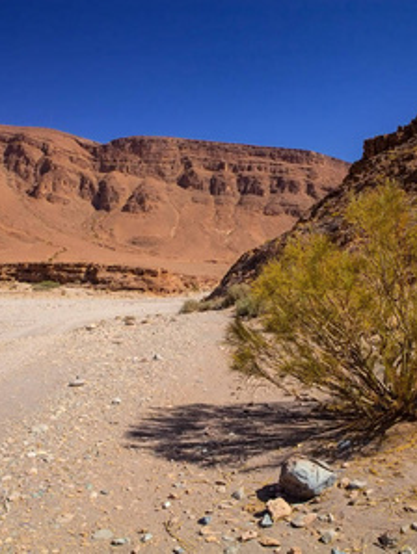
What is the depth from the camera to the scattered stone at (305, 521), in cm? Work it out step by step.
Edges: (290, 521), (317, 518)
True span across the line of sight ~ 19.7 cm
Span in pixels = sqrt((317 - 290)**2 + (521 - 518)**2) = 27 px
Focal length ~ 470 px
Depth = focal length * true span / span in pixels = 470 * 19.7 / 27 = 342.9 cm
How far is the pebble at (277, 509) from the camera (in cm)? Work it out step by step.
Edges: (266, 508), (292, 508)
True span across the line of sight ~ 20.1 cm
Span in pixels = 292 - 266 = 26 px
Depth = focal length * true span / span in pixels = 470 * 20.1 / 26 = 363.3 cm
